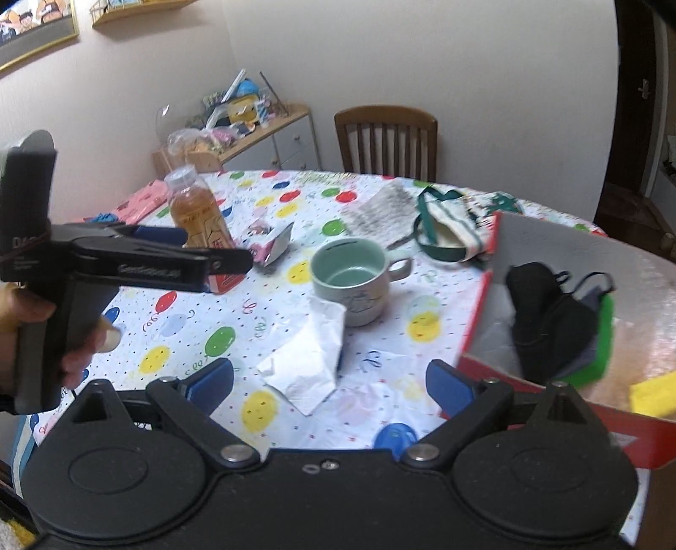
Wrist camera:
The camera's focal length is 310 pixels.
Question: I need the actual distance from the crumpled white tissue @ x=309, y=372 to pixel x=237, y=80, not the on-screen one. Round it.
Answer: about 132 cm

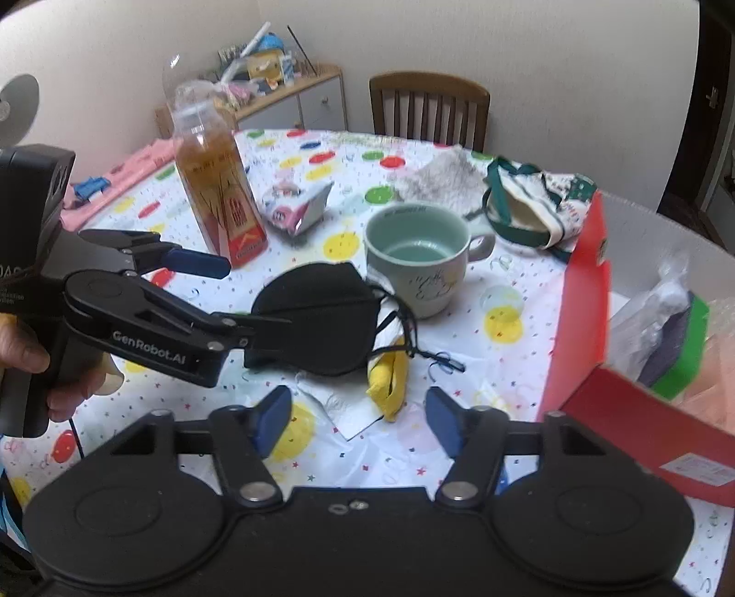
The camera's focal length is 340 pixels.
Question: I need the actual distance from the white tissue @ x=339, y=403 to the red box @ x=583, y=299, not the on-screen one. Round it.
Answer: about 20 cm

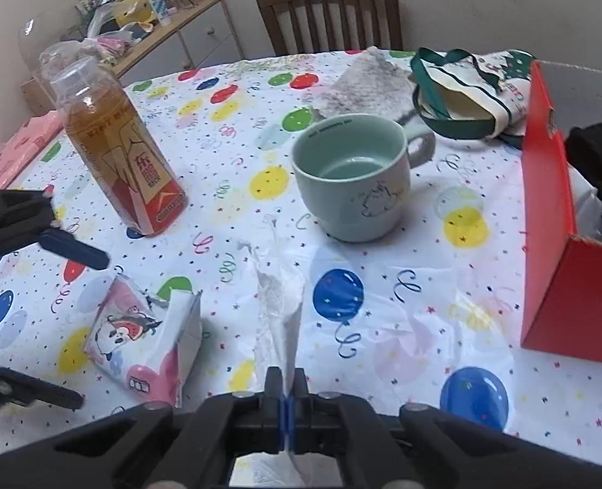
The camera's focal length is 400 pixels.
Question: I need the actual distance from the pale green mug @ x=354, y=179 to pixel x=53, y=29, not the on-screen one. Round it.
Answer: about 107 cm

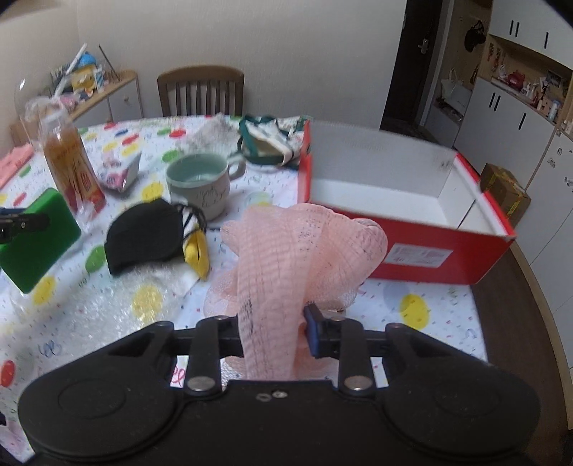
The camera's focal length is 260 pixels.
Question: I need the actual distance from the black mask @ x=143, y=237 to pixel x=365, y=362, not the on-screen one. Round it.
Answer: about 30 cm

